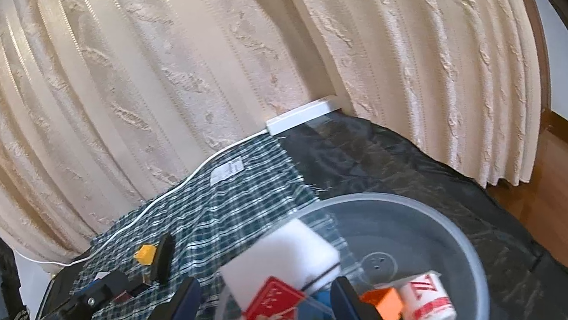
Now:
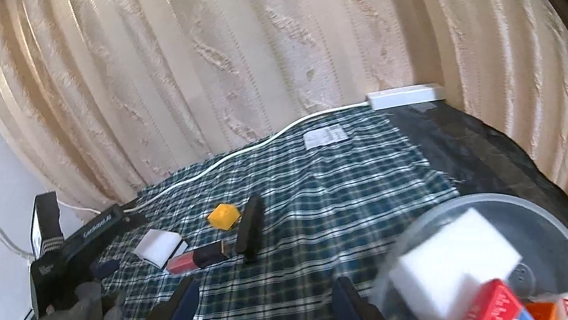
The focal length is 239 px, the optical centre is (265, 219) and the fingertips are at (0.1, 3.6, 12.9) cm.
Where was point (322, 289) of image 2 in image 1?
[204, 299]
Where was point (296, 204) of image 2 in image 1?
[193, 236]
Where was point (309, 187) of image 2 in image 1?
[205, 220]
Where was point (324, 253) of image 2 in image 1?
[208, 271]
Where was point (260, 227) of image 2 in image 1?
[170, 259]
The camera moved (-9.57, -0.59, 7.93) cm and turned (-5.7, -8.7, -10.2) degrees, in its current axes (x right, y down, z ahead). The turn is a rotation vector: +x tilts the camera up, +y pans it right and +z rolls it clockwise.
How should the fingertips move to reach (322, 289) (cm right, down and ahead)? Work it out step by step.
In image 1: (204, 299)
Lens distortion: too large to triangulate
Depth ≈ 20.6 cm
Right of the camera ≈ 5.1 cm
Down from the camera ≈ 6.4 cm
From the fingertips = (right, down, depth) − fingertips = (5.1, 6.4, 20.6) − (0.1, 3.6, 12.9) = (5.0, 2.8, 7.7) cm
Is that point where the fingertips would close? no
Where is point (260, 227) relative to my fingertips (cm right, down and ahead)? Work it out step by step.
In image 1: (170, 259)
Lens distortion: too large to triangulate
Depth ≈ 30.3 cm
Right of the camera = (x − centre x) × depth ÷ focal length = (260 − 265) × 30.3 ÷ 239 = -0.6 cm
Down from the camera = (y − centre y) × depth ÷ focal length = (227 − 219) × 30.3 ÷ 239 = 1.0 cm
From the fingertips = (right, down, depth) − fingertips = (-0.6, 1.0, 30.3) − (0.1, 3.6, 12.9) = (-0.7, -2.6, 17.4) cm
Is that point where the fingertips would close? no
